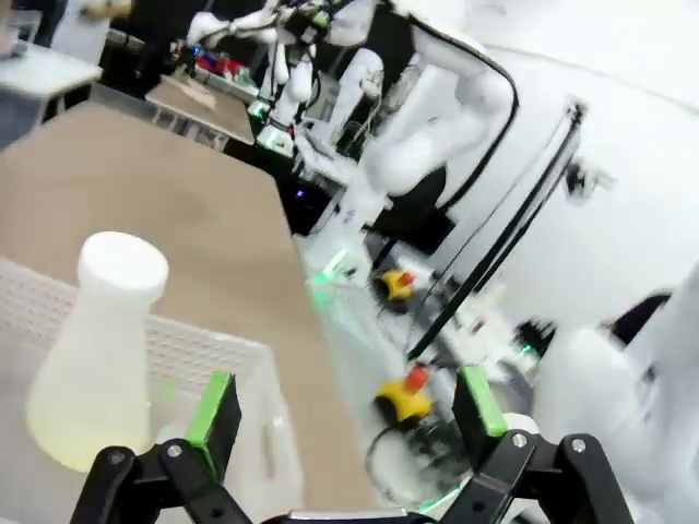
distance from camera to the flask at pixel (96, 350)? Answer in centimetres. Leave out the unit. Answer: 19.1
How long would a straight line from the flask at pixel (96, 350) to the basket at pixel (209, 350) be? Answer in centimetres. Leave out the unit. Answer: 14.7
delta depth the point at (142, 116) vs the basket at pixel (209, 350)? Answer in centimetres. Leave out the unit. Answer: 345.3
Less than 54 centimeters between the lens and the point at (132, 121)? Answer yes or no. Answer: No.
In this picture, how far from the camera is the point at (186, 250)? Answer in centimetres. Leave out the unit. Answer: 55.5
